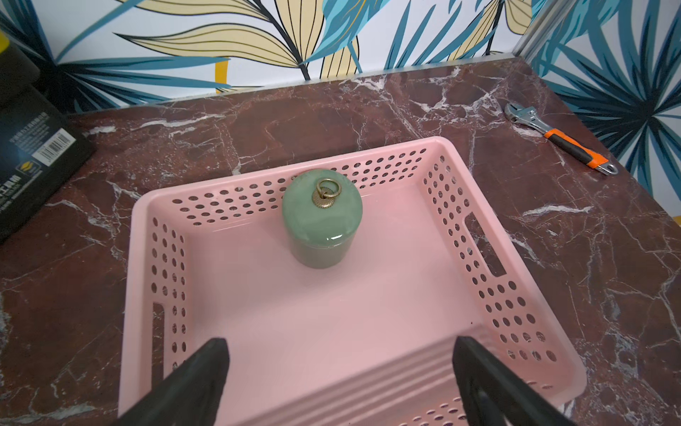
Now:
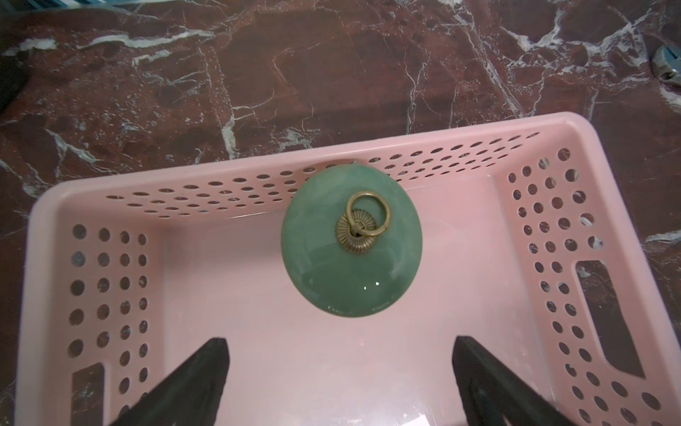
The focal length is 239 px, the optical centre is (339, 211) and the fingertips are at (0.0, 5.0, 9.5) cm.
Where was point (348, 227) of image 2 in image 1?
[318, 194]
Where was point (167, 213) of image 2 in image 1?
[200, 219]
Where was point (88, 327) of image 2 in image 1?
[159, 278]
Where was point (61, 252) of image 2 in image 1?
[148, 230]
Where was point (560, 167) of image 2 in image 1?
[442, 166]
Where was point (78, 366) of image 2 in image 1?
[155, 299]
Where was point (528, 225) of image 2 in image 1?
[439, 207]
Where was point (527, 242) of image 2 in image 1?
[441, 218]
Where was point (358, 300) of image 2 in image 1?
[327, 235]
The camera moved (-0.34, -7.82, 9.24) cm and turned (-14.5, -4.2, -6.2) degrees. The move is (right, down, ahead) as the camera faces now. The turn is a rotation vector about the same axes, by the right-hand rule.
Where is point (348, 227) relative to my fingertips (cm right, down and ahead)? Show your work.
In image 1: (318, 194)
Lens distortion: small
Corrected for the turn = (318, 194) rotated by (14.5, 4.2, 6.2) degrees = (340, 130)
Parallax in y = 130 - 227 = -97 px
Pixels from centre = 130 - 211 = -81 px
Depth = (focal length * move down - pixels from centre * move ahead) / parallax = (239 * (-7.82) - (-81) * 9.24) / (-97) = (-1868.98 - (-748.44)) / (-97) = -1120.54 / (-97) = 11.6 cm
Right of the camera = (x - centre x) * depth / focal length = (348 - 339) * 11.6 / 239 = 0.4 cm
Down from the camera = (y - centre y) * depth / focal length = (227 - 211) * 11.6 / 239 = 0.8 cm
From the fingertips = (right, down, depth) - fingertips = (0.4, 0.8, 11.6) - (0.0, 5.0, 9.5) = (0.4, -4.2, 2.1) cm
Would the fingertips close on that exact spot? no
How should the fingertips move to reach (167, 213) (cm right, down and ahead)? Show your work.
In image 1: (200, 219)
Lens distortion: small
Corrected for the turn = (200, 219) rotated by (14.5, 4.2, 6.2) degrees = (222, 144)
Parallax in y = 144 - 213 = -69 px
Pixels from centre = 144 - 211 = -67 px
Depth = (focal length * move down - pixels from centre * move ahead) / parallax = (239 * (-7.82) - (-67) * 9.24) / (-69) = (-1868.98 - (-619.08)) / (-69) = -1249.9 / (-69) = 18.1 cm
Right of the camera = (x - centre x) * depth / focal length = (167 - 339) * 18.1 / 239 = -13.0 cm
Down from the camera = (y - centre y) * depth / focal length = (213 - 211) * 18.1 / 239 = 0.2 cm
From the fingertips = (right, down, depth) - fingertips = (-13.0, 0.2, 18.1) - (0.0, 5.0, 9.5) = (-13.0, -4.8, 8.6) cm
Would the fingertips close on that exact spot? no
